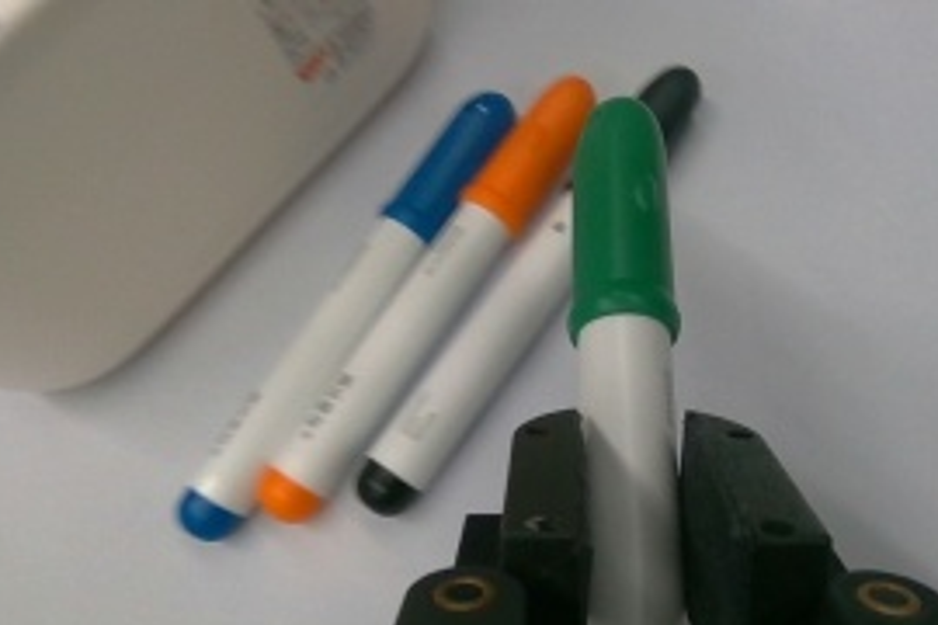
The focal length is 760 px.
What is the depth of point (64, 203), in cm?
15.5
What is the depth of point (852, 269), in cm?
18.5
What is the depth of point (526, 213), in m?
0.194
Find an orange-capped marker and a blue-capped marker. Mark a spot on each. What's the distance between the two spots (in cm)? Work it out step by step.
Orange-capped marker: pixel (512, 185), depth ≈ 19.1 cm
Blue-capped marker: pixel (220, 498), depth ≈ 17.6 cm
Difference across the image ≈ 10.3 cm
Depth difference = 19.1 − 17.6 = 1.5 cm
Total distance = √(difference across the image² + depth difference²) = √(10.3² + 1.5²) = 10.4 cm
